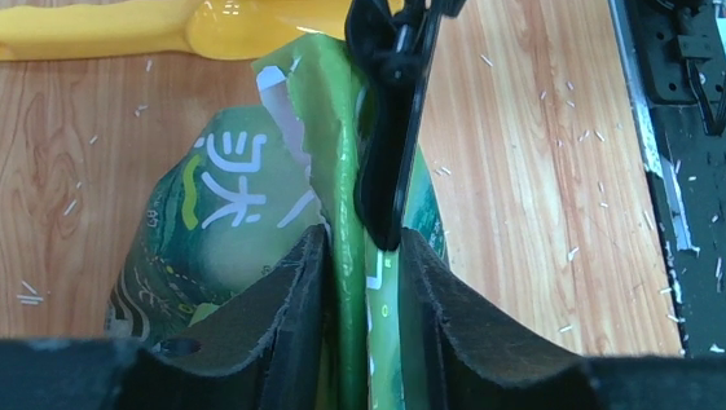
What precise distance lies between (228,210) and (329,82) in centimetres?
5.8

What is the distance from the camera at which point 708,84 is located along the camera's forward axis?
0.396m

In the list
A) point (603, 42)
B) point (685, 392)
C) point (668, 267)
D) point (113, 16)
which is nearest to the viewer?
point (685, 392)

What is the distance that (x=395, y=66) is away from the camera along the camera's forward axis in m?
0.137

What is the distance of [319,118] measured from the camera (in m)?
0.137

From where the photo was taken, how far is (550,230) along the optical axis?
35.4cm

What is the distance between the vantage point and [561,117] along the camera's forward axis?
375 millimetres

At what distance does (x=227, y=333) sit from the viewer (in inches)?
3.18

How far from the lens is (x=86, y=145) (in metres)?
0.303

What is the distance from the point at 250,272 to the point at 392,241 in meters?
0.052

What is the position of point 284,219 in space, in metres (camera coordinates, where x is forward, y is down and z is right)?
(0.165, 0.004, -0.023)

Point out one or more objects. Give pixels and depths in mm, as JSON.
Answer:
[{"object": "slim black plastic clip", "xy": [386, 119], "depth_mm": 136}, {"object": "green plastic bag", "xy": [196, 234], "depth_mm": 173}]

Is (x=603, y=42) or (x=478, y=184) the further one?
(x=603, y=42)

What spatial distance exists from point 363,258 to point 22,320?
0.752 ft

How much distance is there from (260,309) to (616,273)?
320 mm

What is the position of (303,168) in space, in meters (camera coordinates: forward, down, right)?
(0.165, -0.011, -0.018)

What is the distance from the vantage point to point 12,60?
0.971 feet

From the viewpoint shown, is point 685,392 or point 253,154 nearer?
point 685,392
